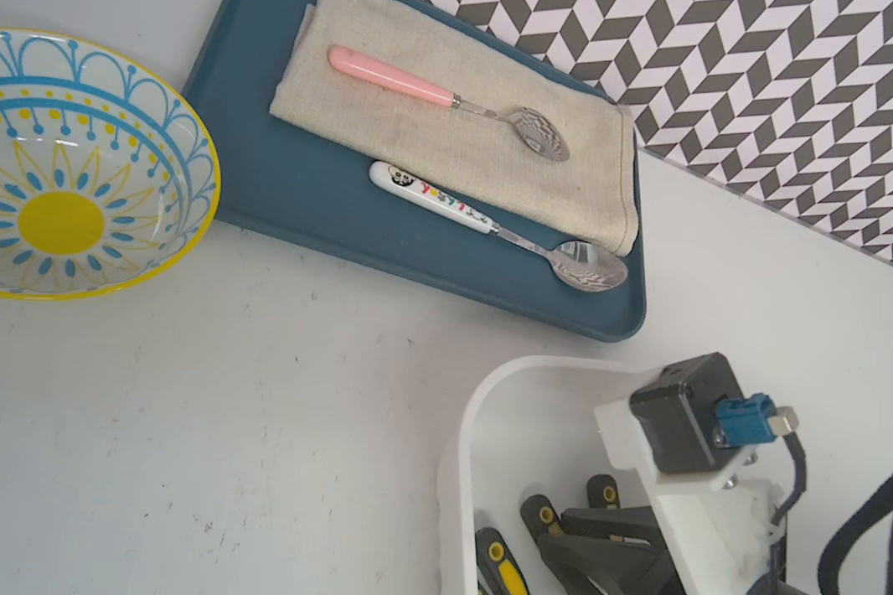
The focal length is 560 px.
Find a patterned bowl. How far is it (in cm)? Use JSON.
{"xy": [14, 162], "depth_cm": 27.0}
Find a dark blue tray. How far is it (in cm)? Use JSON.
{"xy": [299, 190], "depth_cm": 34.0}
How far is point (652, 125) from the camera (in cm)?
51.4
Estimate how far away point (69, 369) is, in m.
0.26
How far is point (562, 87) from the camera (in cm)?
46.1
